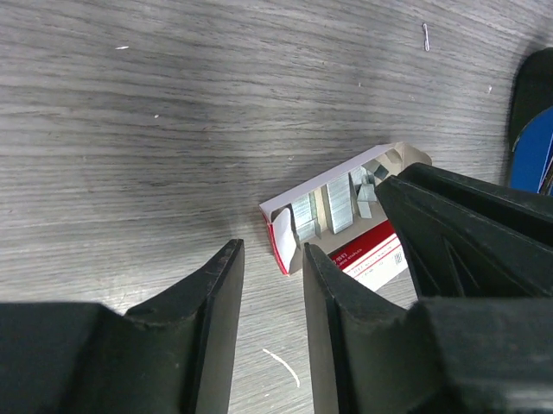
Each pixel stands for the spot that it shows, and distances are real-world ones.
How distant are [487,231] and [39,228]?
14.9cm

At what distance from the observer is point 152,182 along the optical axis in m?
0.122

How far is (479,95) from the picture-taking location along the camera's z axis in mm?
186

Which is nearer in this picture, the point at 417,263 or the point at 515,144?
the point at 417,263

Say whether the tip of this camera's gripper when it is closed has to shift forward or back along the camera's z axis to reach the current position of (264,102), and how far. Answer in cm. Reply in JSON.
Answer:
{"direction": "back", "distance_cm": 2.3}

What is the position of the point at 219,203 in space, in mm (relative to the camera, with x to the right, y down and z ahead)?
(-24, -2, 140)

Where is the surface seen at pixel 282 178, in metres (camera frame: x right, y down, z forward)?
(0.002, -0.013, 0.150)

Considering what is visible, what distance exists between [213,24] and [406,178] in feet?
0.334

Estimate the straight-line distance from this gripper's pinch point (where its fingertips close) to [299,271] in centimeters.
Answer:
4.8

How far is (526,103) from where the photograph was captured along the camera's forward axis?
19.5 cm

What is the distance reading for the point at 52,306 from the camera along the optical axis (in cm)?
3.5

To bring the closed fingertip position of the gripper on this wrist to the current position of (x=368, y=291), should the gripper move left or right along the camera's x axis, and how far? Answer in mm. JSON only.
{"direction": "right", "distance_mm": 27}

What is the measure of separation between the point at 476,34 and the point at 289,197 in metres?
0.119

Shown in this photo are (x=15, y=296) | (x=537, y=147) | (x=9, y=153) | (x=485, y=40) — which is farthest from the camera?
(x=537, y=147)

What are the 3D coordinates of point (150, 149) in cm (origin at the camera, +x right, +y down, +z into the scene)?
(-4.3, -2.0, 11.5)

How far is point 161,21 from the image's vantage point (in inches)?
3.84

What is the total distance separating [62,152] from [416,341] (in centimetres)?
10.9

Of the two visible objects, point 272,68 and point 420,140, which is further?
point 420,140

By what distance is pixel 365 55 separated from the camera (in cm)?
13.7

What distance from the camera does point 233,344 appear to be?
0.122 metres

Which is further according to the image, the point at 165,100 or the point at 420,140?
the point at 420,140

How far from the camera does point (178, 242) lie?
14.1 centimetres

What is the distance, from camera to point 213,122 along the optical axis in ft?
0.398

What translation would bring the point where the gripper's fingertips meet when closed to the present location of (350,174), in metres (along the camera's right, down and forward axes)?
(0.037, -0.033, 0.012)

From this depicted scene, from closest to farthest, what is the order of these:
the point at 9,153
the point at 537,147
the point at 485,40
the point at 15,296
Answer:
the point at 9,153
the point at 15,296
the point at 485,40
the point at 537,147

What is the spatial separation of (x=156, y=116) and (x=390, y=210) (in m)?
0.100

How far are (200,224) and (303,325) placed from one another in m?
0.119
